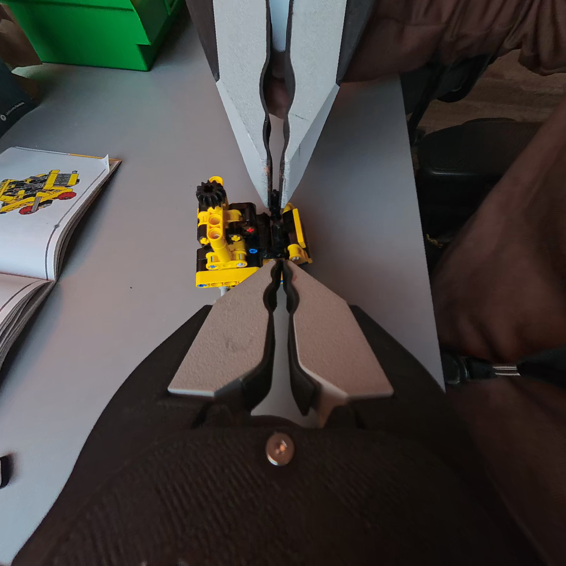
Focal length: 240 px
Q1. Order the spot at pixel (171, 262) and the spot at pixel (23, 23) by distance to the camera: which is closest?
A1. spot at pixel (171, 262)

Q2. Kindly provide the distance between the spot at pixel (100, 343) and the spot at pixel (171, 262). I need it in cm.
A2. 6.9

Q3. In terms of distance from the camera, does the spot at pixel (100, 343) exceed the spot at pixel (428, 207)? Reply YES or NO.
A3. NO

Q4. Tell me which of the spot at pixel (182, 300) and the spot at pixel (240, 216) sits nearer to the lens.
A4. spot at pixel (240, 216)

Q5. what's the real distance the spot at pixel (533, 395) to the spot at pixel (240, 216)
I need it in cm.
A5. 23.1

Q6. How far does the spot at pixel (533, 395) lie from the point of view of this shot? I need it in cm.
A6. 16.4

